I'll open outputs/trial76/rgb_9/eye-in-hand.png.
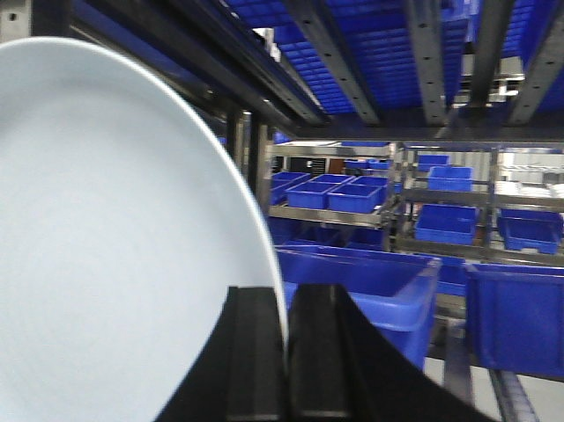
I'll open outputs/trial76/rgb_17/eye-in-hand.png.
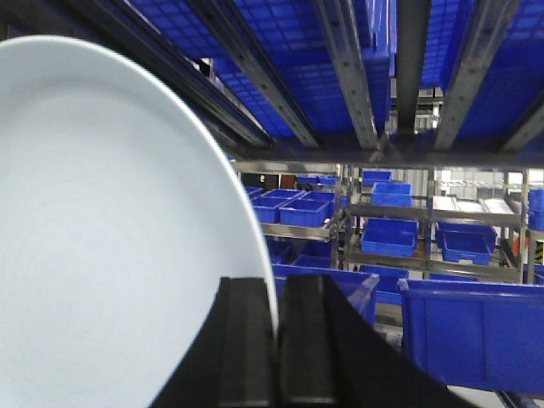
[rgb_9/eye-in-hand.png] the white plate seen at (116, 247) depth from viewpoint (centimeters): 15.2
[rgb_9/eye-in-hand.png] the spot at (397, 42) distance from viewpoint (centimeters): 70.2
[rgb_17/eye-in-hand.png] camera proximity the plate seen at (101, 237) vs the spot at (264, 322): spot at (264, 322)
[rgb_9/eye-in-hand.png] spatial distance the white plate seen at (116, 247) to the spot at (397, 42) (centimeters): 65.6
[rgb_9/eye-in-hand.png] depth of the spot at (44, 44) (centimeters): 14.0
